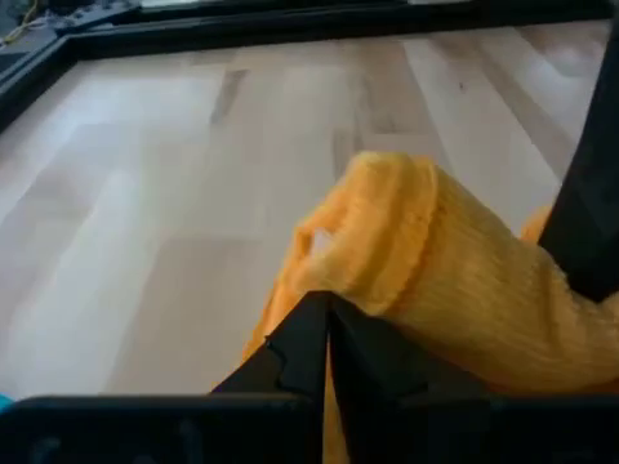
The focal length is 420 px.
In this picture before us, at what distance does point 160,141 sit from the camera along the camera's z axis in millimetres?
249

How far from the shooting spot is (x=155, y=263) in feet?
0.571

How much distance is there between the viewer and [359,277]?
93 mm

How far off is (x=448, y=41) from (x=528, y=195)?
0.189 meters

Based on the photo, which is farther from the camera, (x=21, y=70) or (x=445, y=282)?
(x=21, y=70)

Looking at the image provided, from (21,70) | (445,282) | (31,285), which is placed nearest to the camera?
(445,282)

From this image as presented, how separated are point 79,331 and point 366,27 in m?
0.314

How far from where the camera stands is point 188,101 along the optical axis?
0.286 m

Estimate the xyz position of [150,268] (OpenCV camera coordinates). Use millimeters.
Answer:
(-67, 15, 172)

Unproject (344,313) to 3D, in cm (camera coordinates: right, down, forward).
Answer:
(0.7, 1.7, 8.9)

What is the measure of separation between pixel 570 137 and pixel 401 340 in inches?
7.88

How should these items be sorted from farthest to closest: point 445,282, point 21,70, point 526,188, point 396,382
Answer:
point 21,70 > point 526,188 > point 445,282 > point 396,382

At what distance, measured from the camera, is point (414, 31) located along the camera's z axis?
0.346 m

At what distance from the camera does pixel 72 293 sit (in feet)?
0.539

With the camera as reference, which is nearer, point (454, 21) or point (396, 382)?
point (396, 382)

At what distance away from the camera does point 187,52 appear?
0.356m

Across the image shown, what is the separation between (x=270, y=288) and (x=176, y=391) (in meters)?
0.050

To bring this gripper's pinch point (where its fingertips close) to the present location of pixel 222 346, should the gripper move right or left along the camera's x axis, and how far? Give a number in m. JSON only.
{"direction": "left", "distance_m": 0.035}

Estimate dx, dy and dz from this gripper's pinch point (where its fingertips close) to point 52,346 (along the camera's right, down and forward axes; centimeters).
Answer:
(-9.8, 2.2, 3.6)

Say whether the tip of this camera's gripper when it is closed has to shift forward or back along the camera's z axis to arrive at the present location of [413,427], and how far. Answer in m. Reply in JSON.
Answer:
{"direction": "back", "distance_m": 0.058}

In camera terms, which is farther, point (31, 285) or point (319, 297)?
point (31, 285)

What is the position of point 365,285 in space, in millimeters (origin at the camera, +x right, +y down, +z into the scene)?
(12, 12, 93)

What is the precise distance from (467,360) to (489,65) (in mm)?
261

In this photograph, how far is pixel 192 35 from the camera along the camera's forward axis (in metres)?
0.351

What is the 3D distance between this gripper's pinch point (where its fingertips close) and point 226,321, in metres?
0.055

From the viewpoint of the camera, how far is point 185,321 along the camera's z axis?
15.1cm
